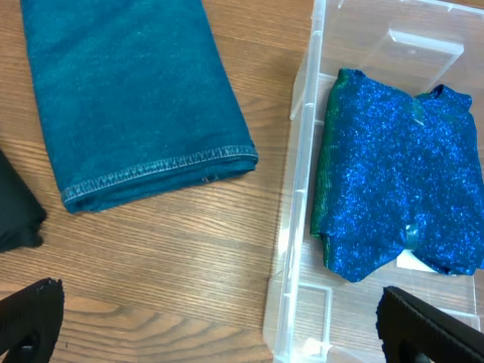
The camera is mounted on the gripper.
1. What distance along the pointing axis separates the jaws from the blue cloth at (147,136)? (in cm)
25.8 cm forward.
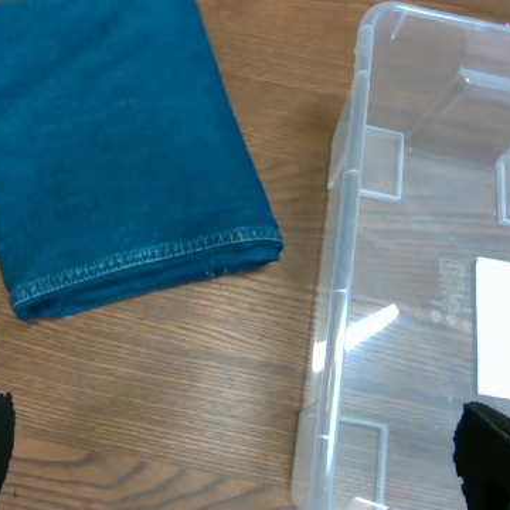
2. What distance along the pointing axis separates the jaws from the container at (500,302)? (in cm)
28.1 cm forward.
